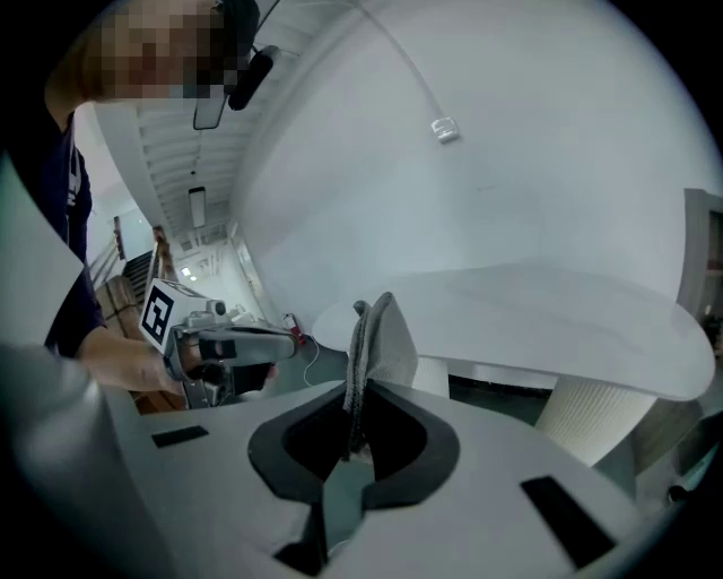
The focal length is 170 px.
If I'm looking through this camera, how far away is pixel (485, 390)? The photo places pixel (485, 390) at a depth of 2.6 feet.
Camera distance of pixel (490, 196)? Pixel (490, 196) has a depth from the camera of 1.6 feet.
How far is pixel (266, 275) beyond pixel (257, 148) as seen from the camera? The distance from the camera to pixel (266, 275) exceeds that to pixel (257, 148) by 3.4 feet.
Has pixel (318, 365) got more than 10 feet of space between it and the camera? True or false? False
